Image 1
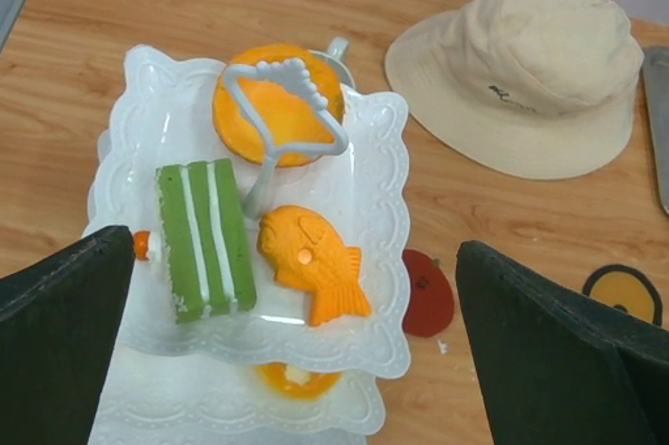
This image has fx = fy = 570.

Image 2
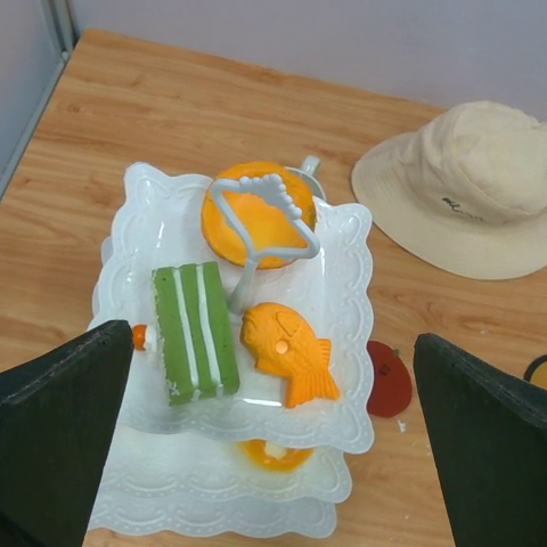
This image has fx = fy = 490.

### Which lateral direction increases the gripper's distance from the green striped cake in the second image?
right

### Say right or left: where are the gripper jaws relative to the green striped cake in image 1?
right

